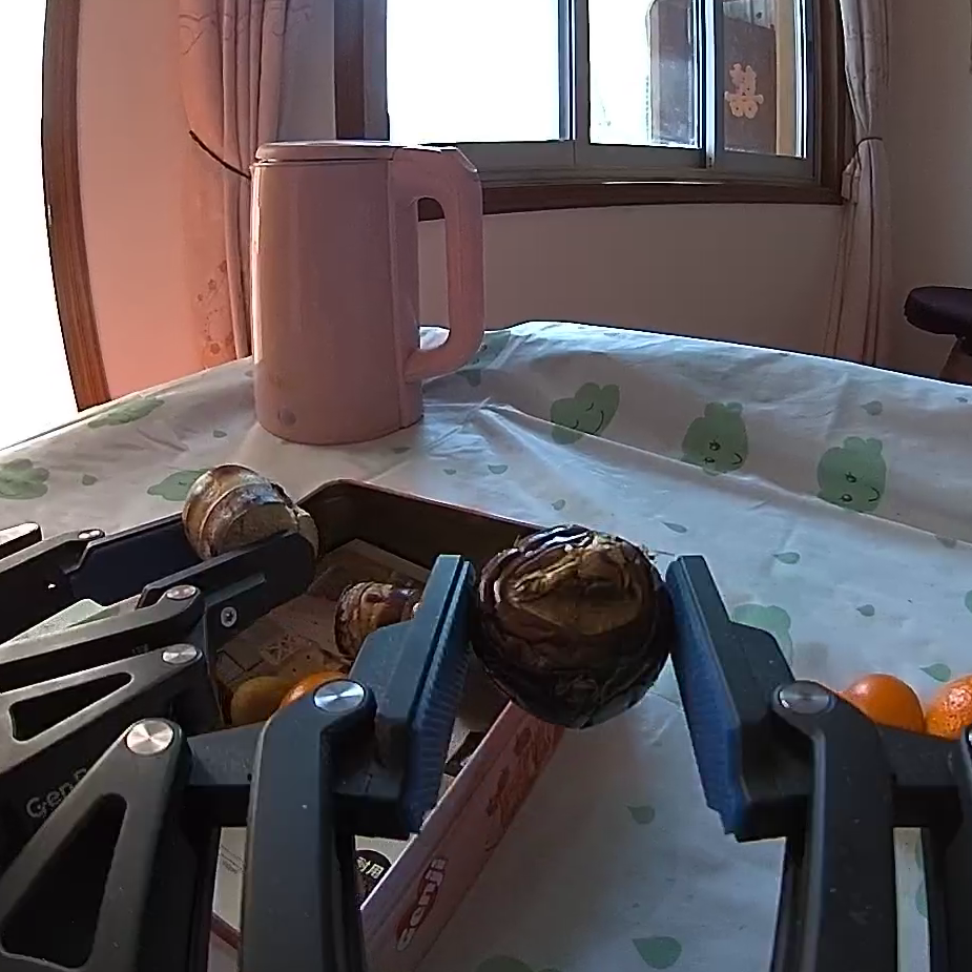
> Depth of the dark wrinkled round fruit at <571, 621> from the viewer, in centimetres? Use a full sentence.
The camera is separated from the dark wrinkled round fruit at <571, 621> by 10.3 centimetres.
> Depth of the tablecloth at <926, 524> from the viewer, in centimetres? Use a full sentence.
The camera is separated from the tablecloth at <926, 524> by 33.1 centimetres.
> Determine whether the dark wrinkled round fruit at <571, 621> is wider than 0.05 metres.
No
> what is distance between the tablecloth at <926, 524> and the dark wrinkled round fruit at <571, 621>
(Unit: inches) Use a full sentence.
The dark wrinkled round fruit at <571, 621> lies at a distance from the tablecloth at <926, 524> of about 12.3 inches.
